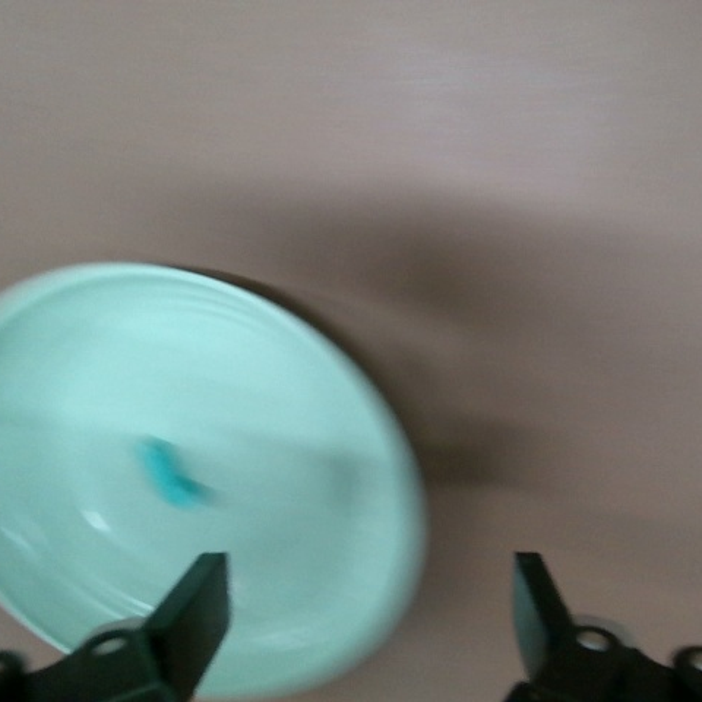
> alignment move for the green plate at (300, 424)?
3.3 cm left and 2.9 cm up in the gripper frame.
> Tell me the along-axis distance from the gripper's tips to the green plate at (300, 424).
It's 6.8 cm.
